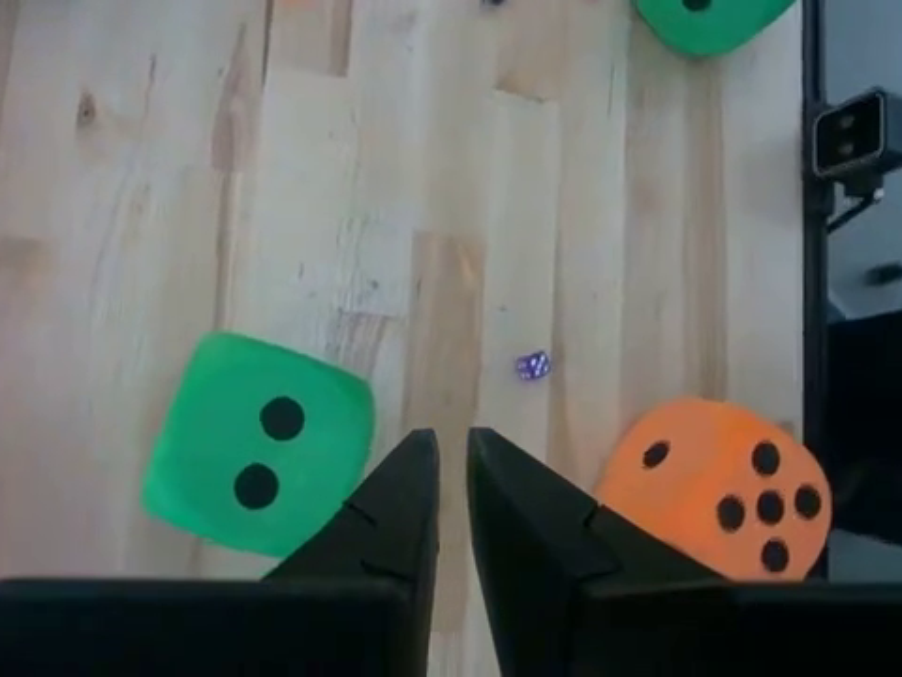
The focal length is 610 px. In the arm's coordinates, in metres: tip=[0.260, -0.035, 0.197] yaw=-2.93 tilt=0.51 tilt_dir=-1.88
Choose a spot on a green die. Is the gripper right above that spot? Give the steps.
Green die: pixel (267, 431)
Spot straight below the gripper: (337, 422)
Gap right in the picture ≈ -0.027 m
Gap up in the picture ≈ -0.003 m
Picture right, in the arm's axes = (cos(yaw), sin(yaw)) = (cos(-2.93), sin(-2.93)) = (-0.978, -0.210)
Picture up, in the arm's axes = (-sin(yaw), cos(yaw)) = (0.210, -0.978)
Move = gap right × picture right + gap up × picture up = -0.027 × (-0.978, -0.210) + (-0.003) × (0.210, -0.978) = (0.026, 0.009) m
New position = tip + move = (0.260, -0.035) + (0.026, 0.009) = (0.286, -0.026) m
Distance to move = √(0.026² + 0.009²) = 0.028 m
Lined up (within 0.02 m)? 0.028 ≥ 0.02, so no
